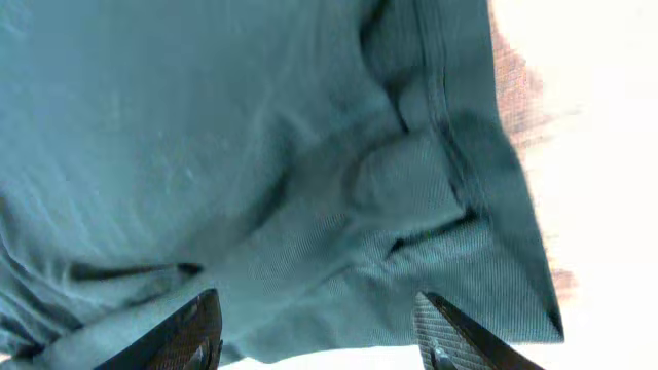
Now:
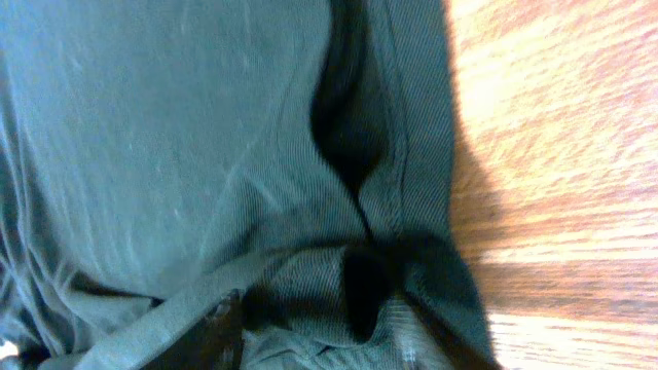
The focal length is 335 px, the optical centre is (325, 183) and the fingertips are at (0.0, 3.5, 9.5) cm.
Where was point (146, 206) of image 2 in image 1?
[150, 175]
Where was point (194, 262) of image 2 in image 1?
[223, 222]
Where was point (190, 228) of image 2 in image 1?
[211, 186]
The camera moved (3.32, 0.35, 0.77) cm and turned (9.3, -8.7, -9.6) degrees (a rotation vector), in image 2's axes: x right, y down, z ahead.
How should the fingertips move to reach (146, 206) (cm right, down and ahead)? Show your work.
Same point in image 1: (150, 175)
Lens distortion: small
Without the rotation = (150, 175) rotated by (-9.3, 8.7, 9.6) degrees = (209, 205)
Shift in x = 209 - 146 = 63 px
Pixels from centre = 209 - 325 = -116 px
Depth = (focal length * move right - pixels from centre * move ahead) / shift = (335 * 3.32 - (-116) * 0.77) / 63 = (1112.2 - (-89.32)) / 63 = 1201.52 / 63 = 19.1 cm
Right of the camera = (x - centre x) * depth / focal length = (146 - 325) * 19.1 / 335 = -10.2 cm
Down from the camera = (y - centre y) * depth / focal length = (206 - 183) * 19.1 / 335 = 1.3 cm
Offset = (right, down, depth) - fingertips = (-10.2, 1.3, 19.1) - (0.0, 3.5, 9.5) = (-10.2, -2.2, 9.6) cm
Would the fingertips close on that exact spot? no
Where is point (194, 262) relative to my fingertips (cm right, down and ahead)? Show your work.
Same point in image 1: (223, 222)
Lens distortion: small
Without the rotation = (223, 222) rotated by (-9.3, 8.7, 9.6) degrees = (265, 263)
Shift in x = 265 - 194 = 71 px
Pixels from centre = 265 - 325 = -60 px
Depth = (focal length * move right - pixels from centre * move ahead) / shift = (335 * 3.32 - (-60) * 0.77) / 71 = (1112.2 - (-46.2)) / 71 = 1158.4 / 71 = 16.3 cm
Right of the camera = (x - centre x) * depth / focal length = (194 - 325) * 16.3 / 335 = -6.4 cm
Down from the camera = (y - centre y) * depth / focal length = (262 - 183) * 16.3 / 335 = 3.8 cm
Offset = (right, down, depth) - fingertips = (-6.4, 3.8, 16.3) - (0.0, 3.5, 9.5) = (-6.4, 0.3, 6.8) cm
Would the fingertips close on that exact spot? no
